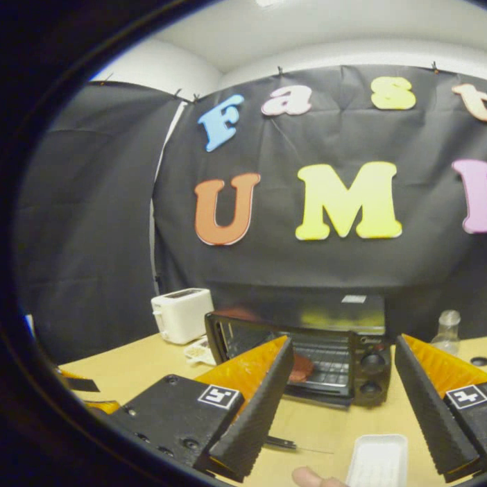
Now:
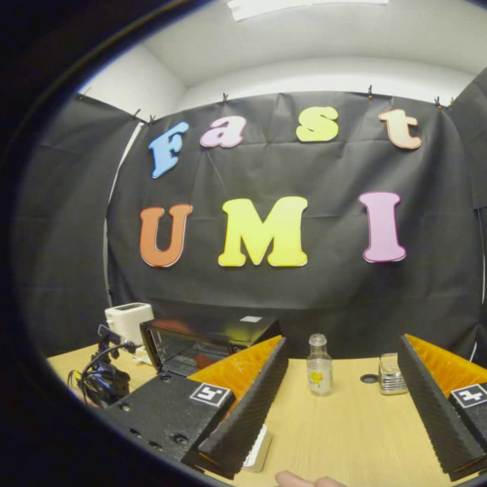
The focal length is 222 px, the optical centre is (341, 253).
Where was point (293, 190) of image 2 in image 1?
[378, 156]
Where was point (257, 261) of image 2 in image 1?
[343, 232]
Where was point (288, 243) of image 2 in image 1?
[379, 212]
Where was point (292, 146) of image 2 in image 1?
[369, 113]
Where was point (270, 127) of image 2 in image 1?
[341, 96]
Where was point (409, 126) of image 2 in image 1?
[483, 101]
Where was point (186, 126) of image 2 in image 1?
[240, 98]
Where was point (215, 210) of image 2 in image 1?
[288, 178]
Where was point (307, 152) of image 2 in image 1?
[387, 119]
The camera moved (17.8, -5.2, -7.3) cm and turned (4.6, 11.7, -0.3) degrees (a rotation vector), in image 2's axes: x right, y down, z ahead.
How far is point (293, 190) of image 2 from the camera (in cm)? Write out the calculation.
Match in image 1: (378, 156)
Lens distortion: too large to triangulate
Depth: about 83.4 cm
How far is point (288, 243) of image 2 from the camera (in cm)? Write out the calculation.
Match in image 1: (379, 212)
Lens distortion: too large to triangulate
Depth: about 80.5 cm
